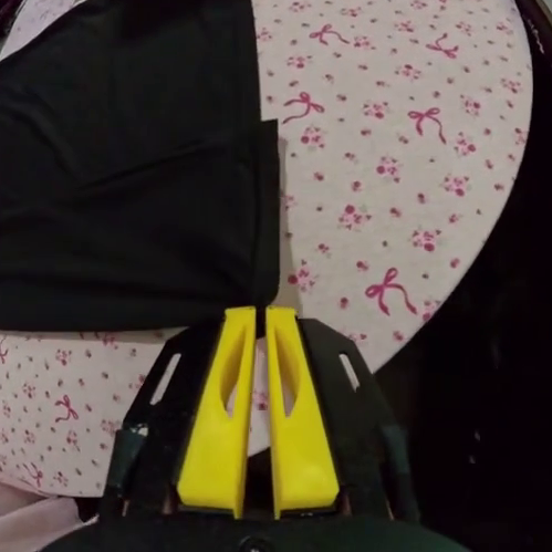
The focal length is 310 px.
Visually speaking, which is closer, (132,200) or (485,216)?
(485,216)

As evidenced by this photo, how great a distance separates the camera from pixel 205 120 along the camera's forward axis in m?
0.258

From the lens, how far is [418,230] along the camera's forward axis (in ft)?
0.704

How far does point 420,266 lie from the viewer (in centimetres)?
21.1

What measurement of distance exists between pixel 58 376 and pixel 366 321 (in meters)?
0.294

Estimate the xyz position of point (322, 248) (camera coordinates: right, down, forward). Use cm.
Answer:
(3.4, -2.0, 22.5)

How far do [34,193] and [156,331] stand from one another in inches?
9.48

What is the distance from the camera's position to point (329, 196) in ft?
0.753

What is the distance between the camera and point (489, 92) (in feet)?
0.716

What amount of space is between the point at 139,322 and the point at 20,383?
19.8cm

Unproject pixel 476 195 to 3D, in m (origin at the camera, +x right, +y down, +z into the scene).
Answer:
(0.154, -0.065, 0.210)

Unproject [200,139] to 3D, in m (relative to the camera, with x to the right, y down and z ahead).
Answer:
(-0.063, -0.120, 0.253)

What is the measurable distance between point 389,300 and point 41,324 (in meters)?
0.323

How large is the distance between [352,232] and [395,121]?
4.09 inches

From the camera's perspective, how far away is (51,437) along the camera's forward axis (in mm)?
246

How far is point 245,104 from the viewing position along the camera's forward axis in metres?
0.252

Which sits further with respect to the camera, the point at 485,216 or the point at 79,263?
the point at 79,263

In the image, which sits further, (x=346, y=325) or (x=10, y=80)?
(x=10, y=80)

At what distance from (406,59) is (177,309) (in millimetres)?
299

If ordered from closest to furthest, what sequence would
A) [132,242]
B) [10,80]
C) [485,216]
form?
[485,216]
[132,242]
[10,80]

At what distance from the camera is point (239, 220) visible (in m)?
0.232

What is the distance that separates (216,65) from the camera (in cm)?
26.6

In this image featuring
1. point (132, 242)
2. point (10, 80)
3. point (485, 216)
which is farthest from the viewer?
point (10, 80)
